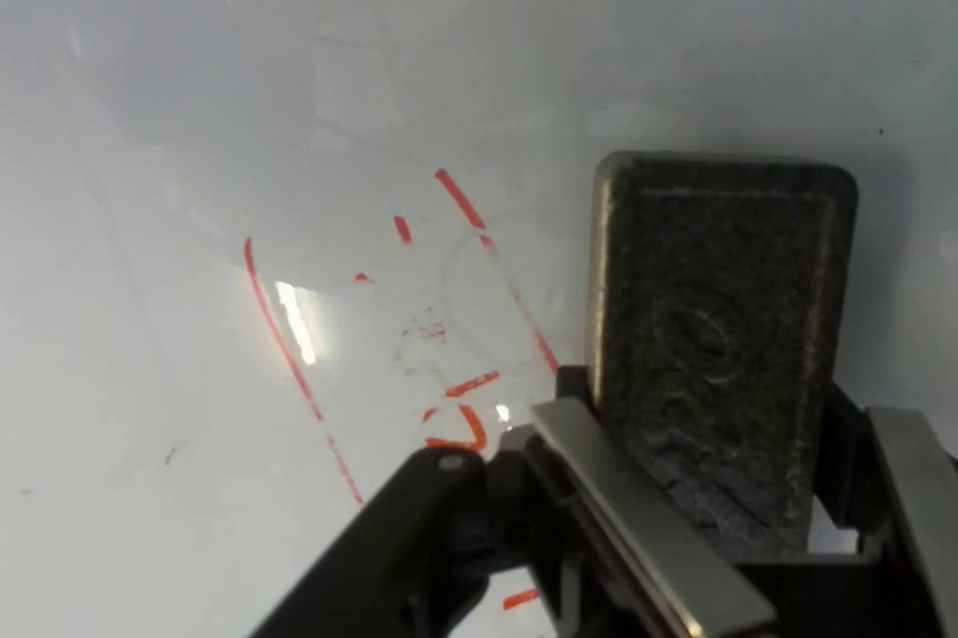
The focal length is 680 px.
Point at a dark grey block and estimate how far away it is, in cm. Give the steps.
Location: (722, 230)
Endpoints: (589, 348), (832, 363)
Apparent size = √((832 − 589)² + (363 − 348)²) = 243 px
Actual size ≈ 5.0 cm
Distance = focal length × actual size ÷ apparent size = 680 × 5.0 ÷ 243 = 14.0 cm
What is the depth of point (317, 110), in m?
0.180
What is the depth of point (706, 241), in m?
0.134
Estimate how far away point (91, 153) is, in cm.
18.9
